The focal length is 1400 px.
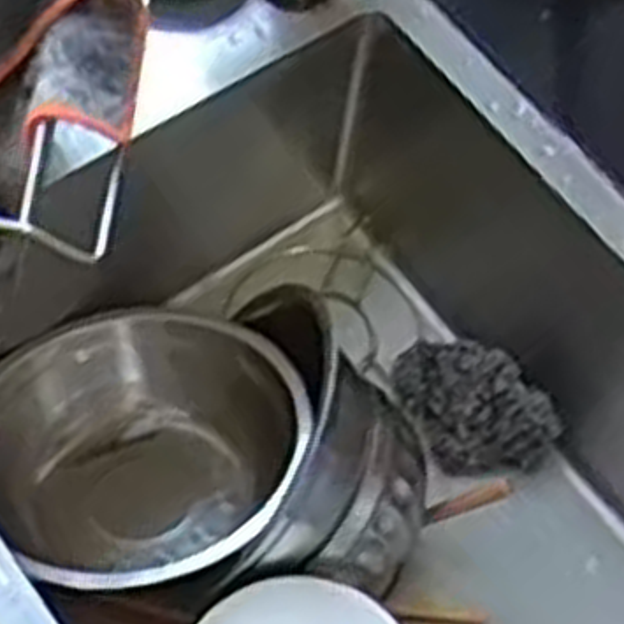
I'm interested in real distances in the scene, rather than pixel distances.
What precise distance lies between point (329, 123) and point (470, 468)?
21.9cm

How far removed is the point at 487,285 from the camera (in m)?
0.806

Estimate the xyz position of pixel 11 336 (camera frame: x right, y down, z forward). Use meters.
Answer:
(-0.179, 0.015, 0.828)

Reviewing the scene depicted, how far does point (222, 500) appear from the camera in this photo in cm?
74.5

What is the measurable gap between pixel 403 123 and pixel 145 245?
178 millimetres

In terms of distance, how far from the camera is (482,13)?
86.4 centimetres

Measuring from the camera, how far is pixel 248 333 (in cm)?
74.5

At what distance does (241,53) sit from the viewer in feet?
2.345

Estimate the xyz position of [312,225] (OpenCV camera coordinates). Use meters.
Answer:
(0.000, -0.056, 0.901)

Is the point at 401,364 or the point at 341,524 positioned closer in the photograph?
the point at 341,524

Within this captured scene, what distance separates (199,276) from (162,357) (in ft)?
0.405

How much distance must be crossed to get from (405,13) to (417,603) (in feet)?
1.033

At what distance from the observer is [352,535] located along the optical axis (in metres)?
0.698

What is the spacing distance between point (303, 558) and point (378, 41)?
268 mm

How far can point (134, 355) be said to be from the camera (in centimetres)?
72.8

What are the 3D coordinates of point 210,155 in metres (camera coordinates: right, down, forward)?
(-0.061, -0.094, 0.840)

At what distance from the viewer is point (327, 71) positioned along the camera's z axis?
816 mm

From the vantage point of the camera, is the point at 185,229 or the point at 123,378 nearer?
the point at 123,378

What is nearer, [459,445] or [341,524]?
[341,524]

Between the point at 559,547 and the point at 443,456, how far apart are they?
0.081 metres

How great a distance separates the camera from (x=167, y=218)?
2.758 feet
